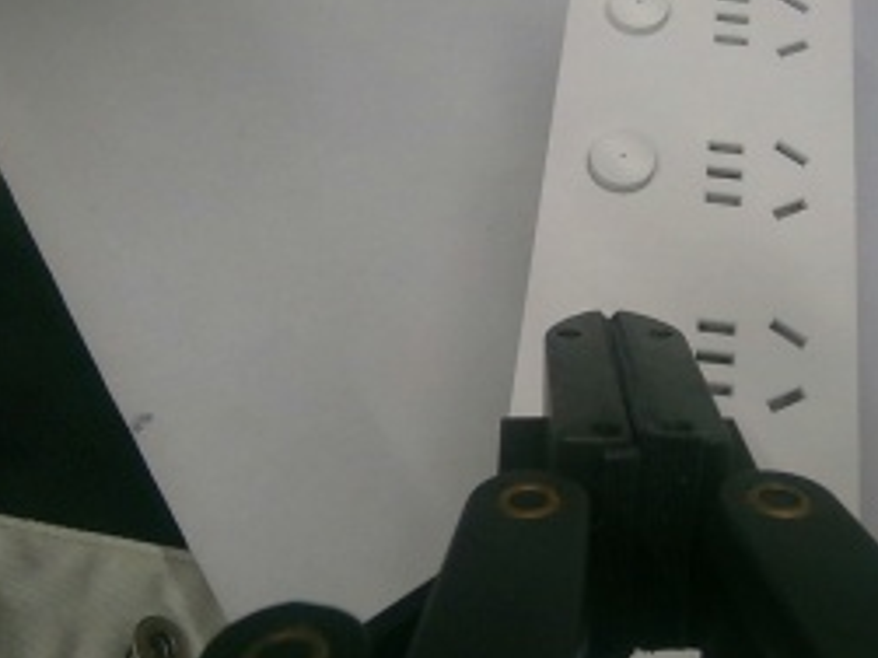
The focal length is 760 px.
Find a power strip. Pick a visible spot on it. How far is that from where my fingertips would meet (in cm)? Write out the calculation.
Where the fingertips would meet: at (587, 373), depth ≈ 11.2 cm
Power strip: at (694, 208), depth ≈ 16.3 cm
Forward = object depth − fingertip depth = 16.3 − 11.2 = 5.1 cm
Right of the fingertips ≈ 2.7 cm
Down from the fingertips ≈ -3.2 cm
Distance = √(forward² + right² + down²) = √(5.1² + 2.7² + (-3.2)²) = 6.6 cm
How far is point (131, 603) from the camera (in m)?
0.200
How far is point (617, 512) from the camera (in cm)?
7.4
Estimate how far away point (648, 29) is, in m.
0.177
